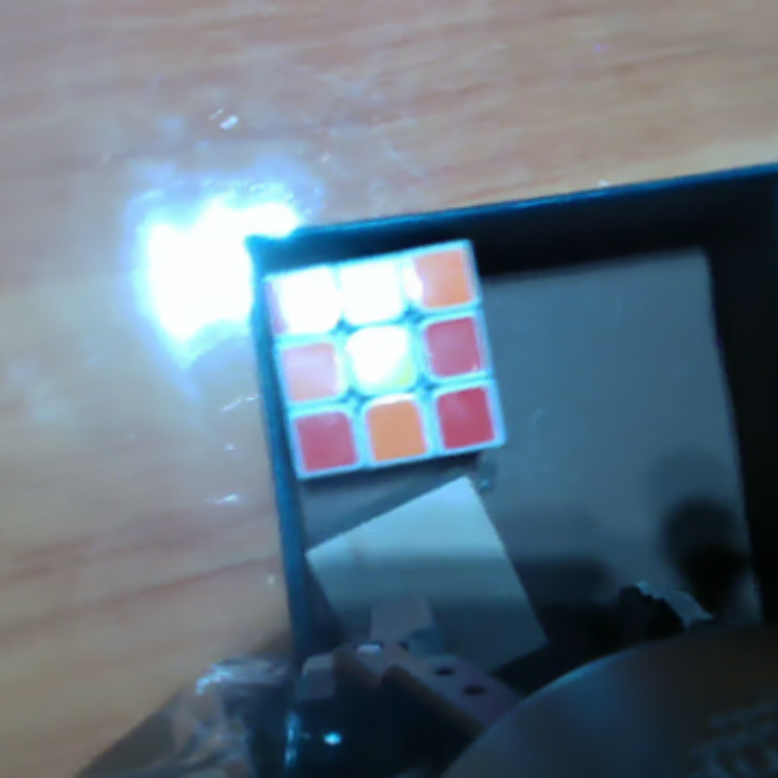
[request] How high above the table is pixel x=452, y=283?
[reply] 2.6 inches
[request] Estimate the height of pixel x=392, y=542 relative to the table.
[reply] 2.1 inches
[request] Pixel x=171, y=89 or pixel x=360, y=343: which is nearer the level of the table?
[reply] Pixel x=171, y=89
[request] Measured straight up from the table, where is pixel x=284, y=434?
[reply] 2.3 inches
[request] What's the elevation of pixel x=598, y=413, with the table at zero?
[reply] 0.0 inches
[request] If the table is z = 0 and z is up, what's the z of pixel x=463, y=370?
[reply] 2.5 inches
